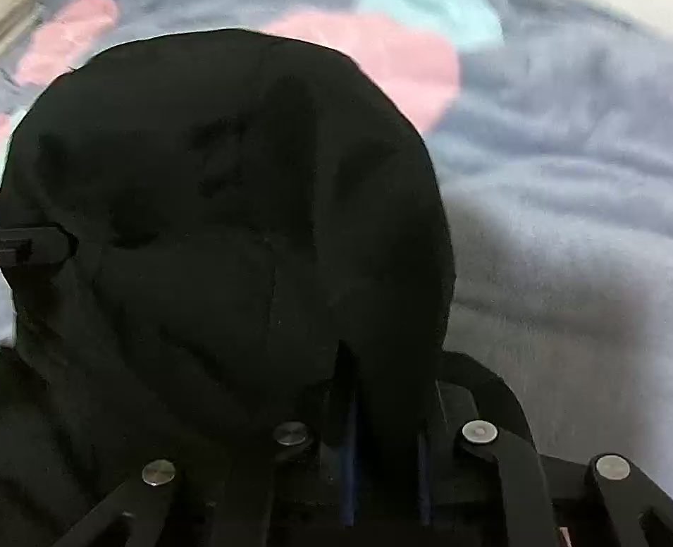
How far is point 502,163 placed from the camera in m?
0.27

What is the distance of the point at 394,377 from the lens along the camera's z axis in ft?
0.33

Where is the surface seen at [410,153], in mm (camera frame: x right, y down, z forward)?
(17, -29, 99)

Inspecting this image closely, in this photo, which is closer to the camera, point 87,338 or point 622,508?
point 622,508

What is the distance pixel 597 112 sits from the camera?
0.26 m

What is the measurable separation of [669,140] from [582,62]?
0.10 m

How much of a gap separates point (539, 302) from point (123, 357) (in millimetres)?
227

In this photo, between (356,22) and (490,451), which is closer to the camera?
(490,451)

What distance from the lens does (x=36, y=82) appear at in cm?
50.8

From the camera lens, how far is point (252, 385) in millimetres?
197

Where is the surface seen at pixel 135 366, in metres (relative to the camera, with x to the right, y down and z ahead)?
(-0.109, 0.051, 0.213)

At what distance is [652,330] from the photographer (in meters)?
0.19

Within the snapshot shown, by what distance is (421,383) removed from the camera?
0.10 metres

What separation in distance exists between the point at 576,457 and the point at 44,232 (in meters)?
0.28

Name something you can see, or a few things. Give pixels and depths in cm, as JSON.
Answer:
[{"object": "grey-blue fleece blanket", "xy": [667, 222], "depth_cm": 21.3}]

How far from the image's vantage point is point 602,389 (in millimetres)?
185

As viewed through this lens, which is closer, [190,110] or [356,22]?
[190,110]

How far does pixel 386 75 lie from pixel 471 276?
0.628 feet
